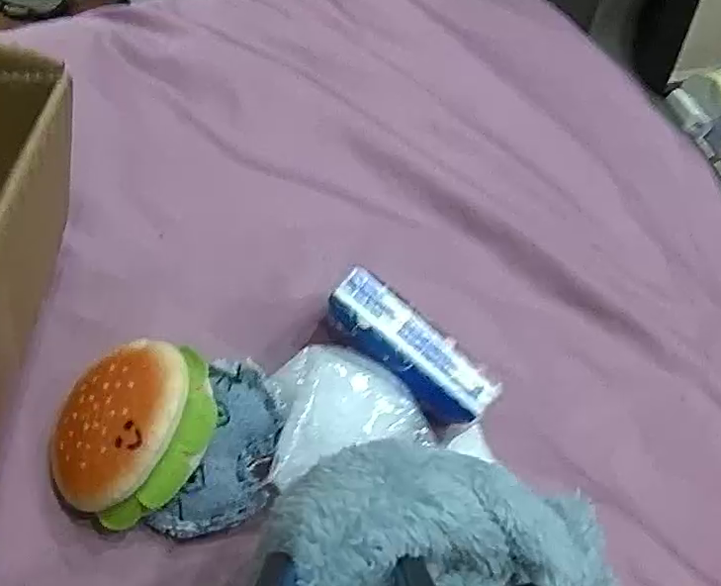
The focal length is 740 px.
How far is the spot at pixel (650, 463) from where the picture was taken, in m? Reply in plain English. The spot at pixel (650, 463) appears at a camera distance of 0.340 m.
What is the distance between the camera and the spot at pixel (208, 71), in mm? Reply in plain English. Along the camera's viewing axis, the spot at pixel (208, 71) is 346 mm out.
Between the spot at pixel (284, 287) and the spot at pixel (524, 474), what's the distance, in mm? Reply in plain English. The spot at pixel (284, 287) and the spot at pixel (524, 474) sit about 129 mm from each other.
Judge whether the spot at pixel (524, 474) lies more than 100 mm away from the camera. Yes.
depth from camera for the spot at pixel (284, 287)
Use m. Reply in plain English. The spot at pixel (284, 287) has a depth from the camera of 0.302 m.
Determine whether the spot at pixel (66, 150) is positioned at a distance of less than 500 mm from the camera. Yes.
